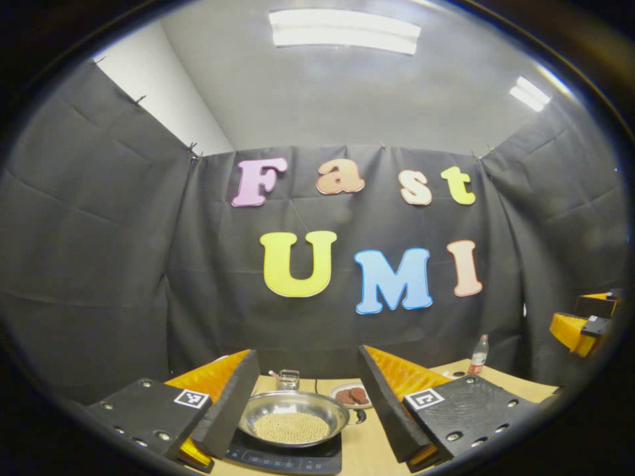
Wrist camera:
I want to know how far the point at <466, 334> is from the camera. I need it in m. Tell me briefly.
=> The camera sees the point at <466, 334> at a depth of 0.788 meters.
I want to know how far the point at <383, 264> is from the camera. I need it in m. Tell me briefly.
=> The camera sees the point at <383, 264> at a depth of 0.932 meters.
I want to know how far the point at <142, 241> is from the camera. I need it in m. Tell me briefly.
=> The camera sees the point at <142, 241> at a depth of 0.756 meters.
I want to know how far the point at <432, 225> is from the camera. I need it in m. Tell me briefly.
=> The camera sees the point at <432, 225> at a depth of 0.995 meters.
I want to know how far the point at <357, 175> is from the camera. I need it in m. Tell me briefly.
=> The camera sees the point at <357, 175> at a depth of 1.116 meters.
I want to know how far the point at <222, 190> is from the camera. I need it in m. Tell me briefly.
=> The camera sees the point at <222, 190> at a depth of 1.099 meters.
